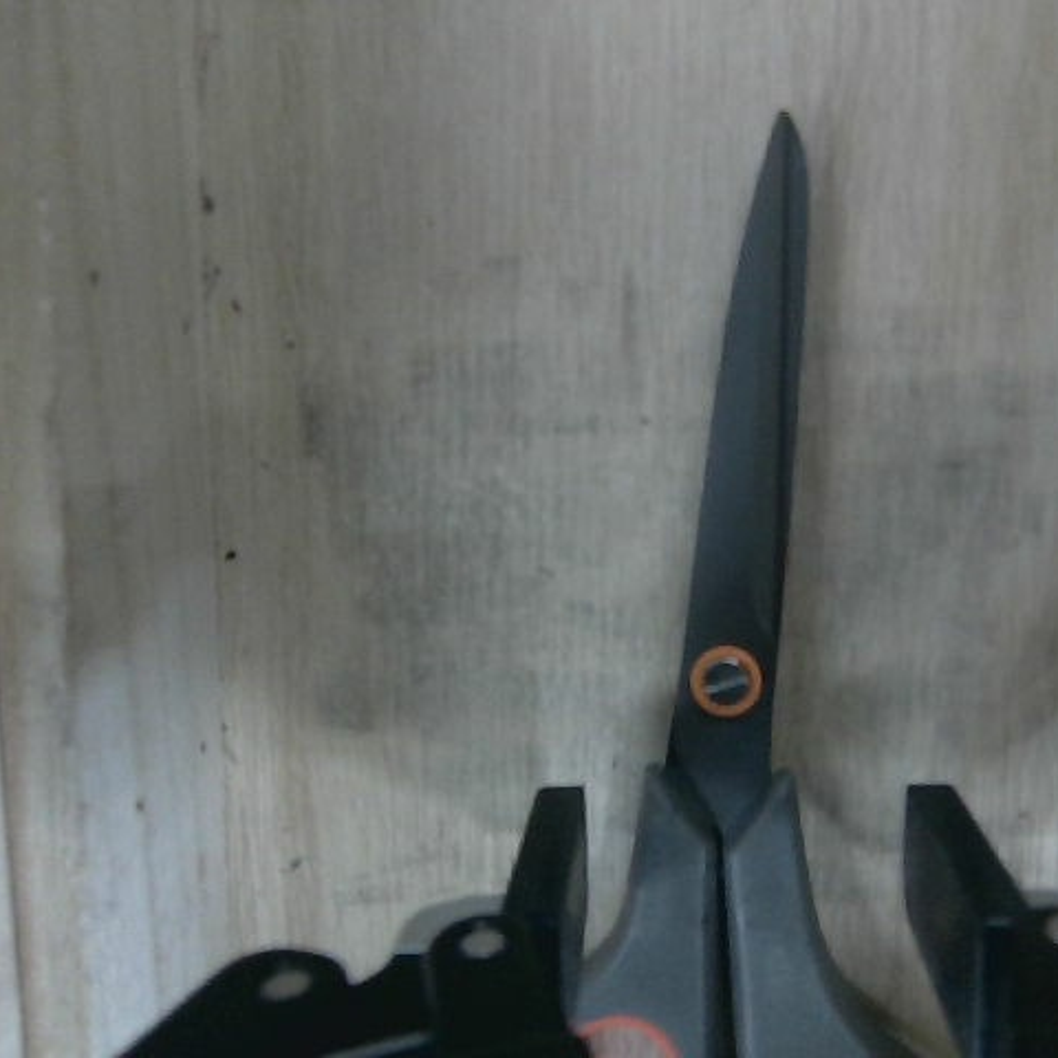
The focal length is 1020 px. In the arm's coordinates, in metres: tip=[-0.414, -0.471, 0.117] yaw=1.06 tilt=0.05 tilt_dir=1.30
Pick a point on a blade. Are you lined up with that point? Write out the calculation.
Blade: at (741, 541)
Spot straight below the gripper: (750, 897)
Gap right in the picture ≈ -0.002 m
Gap up in the picture ≈ 0.057 m
Picture right, in the arm's axes = (cos(yaw), sin(yaw)) = (cos(1.06), sin(1.06)) = (0.489, 0.872)
Picture up, in the arm's axes = (-sin(yaw), cos(yaw)) = (-0.872, 0.489)
Move = gap right * picture right + gap up * picture up = -0.002 * (0.489, 0.872) + 0.057 * (-0.872, 0.489) = (-0.051, 0.026) m
Goal = tip + move = (-0.414, -0.471) + (-0.051, 0.026) = (-0.465, -0.445) m
Distance to move = sqrt((-0.051)^2 + 0.026^2) = 0.057 m
Lined up (within 0.02 m)? 0.057 >= 0.02, so no
